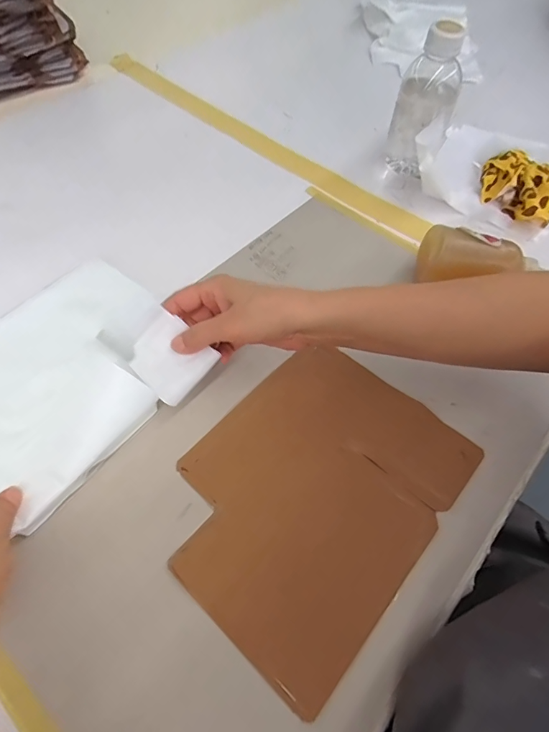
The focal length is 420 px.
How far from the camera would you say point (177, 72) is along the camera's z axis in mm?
1331

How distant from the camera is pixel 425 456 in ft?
1.182

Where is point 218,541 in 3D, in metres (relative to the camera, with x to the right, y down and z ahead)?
(-0.043, 0.136, 0.323)

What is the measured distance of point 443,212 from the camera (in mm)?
534

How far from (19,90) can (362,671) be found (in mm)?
860

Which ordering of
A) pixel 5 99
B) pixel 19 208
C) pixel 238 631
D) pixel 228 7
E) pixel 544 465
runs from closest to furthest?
pixel 238 631 < pixel 544 465 < pixel 19 208 < pixel 5 99 < pixel 228 7

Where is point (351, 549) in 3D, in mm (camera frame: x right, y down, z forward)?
(61, 144, 328)

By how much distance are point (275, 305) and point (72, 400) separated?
197 mm

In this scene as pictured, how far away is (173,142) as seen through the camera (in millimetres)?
608

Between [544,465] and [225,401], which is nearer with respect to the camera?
[225,401]

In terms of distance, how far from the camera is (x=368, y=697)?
0.993ft

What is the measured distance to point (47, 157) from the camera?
605 mm

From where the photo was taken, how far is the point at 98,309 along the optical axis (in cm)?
41.7

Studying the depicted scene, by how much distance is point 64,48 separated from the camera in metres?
0.644

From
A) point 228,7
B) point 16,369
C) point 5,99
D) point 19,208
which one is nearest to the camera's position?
point 16,369

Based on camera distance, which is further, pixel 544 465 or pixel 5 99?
pixel 5 99

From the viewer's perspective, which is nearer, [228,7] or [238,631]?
[238,631]

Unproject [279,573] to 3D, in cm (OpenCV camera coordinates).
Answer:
(0.4, 15.8, 31.8)

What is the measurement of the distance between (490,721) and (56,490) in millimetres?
297

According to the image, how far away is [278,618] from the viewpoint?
300 millimetres

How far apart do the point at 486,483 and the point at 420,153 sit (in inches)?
15.10

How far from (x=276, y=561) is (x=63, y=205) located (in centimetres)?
52.9

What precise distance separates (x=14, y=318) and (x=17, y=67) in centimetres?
46.4
